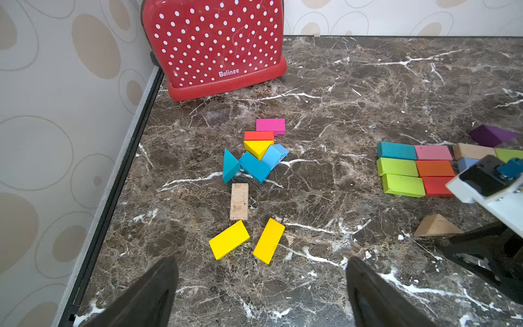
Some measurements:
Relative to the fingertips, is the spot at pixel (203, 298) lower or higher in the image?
lower
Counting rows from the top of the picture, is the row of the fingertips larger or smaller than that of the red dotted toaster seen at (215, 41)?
larger
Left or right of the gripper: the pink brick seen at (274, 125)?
right
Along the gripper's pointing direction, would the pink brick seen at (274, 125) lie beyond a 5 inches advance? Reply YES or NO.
YES
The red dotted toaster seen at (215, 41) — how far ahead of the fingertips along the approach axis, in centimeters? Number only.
32.6
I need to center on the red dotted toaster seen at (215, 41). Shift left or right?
left
